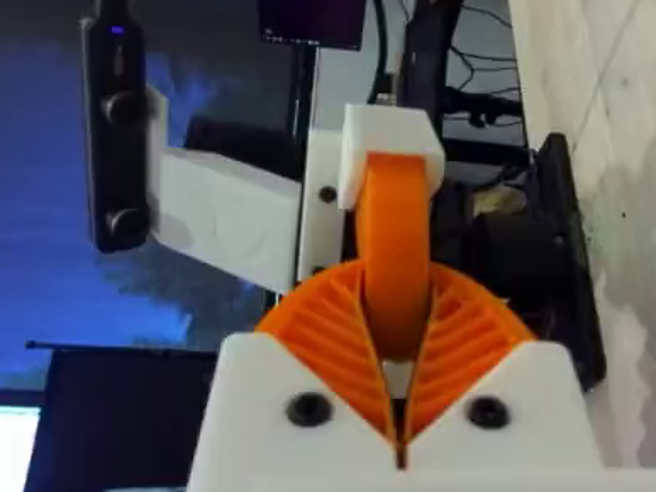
Question: In this picture, how far from the camera is the spot at pixel [650, 484]?
Answer: Roughly 0.11 metres

Question: Let me know the depth of the spot at pixel [575, 202].
Answer: Roughly 0.44 metres

Question: How far into the scene is the spot at pixel [117, 377], counting from the camera?
Answer: Roughly 1.92 metres

Question: i need the depth for the spot at pixel [97, 323]
Answer: Roughly 2.40 metres

Question: Please tell me the depth of the spot at pixel [4, 413] as seen from the camera.
Answer: Roughly 2.32 metres

Question: Next, the distance between the spot at pixel [575, 202] and the spot at pixel [4, 413].
Answer: Roughly 2.38 metres

